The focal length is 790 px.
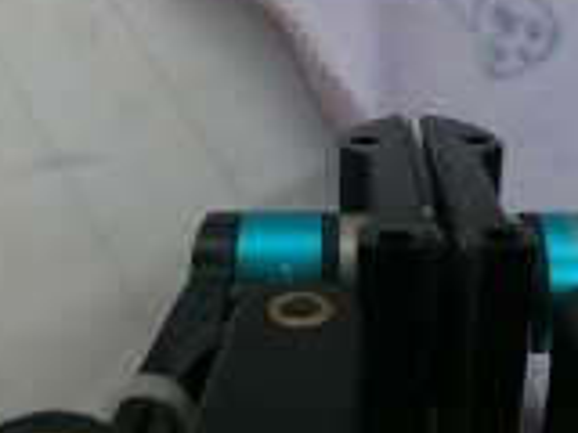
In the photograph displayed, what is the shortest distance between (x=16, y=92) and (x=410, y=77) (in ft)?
0.20

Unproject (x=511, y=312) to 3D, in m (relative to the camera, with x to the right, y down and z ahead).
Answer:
(0.022, 0.009, 0.076)

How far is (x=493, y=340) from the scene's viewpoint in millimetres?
77

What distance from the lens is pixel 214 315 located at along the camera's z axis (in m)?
0.08

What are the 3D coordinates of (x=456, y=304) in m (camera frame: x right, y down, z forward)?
(0.017, 0.009, 0.080)

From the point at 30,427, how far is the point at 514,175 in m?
0.07

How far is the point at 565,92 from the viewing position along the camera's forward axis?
12.2 cm

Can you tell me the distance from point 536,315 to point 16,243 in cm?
7.0

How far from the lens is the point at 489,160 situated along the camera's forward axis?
0.09 meters

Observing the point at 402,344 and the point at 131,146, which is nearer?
the point at 402,344

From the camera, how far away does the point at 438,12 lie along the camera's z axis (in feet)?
0.41

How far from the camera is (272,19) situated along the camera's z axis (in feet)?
0.40

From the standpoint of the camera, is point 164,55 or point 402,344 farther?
point 164,55

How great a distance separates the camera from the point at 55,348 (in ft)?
0.34

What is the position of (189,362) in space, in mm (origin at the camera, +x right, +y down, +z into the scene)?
(-9, 13, 73)

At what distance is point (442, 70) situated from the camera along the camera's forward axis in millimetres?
118

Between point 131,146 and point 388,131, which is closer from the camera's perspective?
point 388,131

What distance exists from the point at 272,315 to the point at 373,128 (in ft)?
0.12

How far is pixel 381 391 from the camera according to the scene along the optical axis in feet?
0.26

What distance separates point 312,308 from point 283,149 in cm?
5.2

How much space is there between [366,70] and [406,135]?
18 millimetres
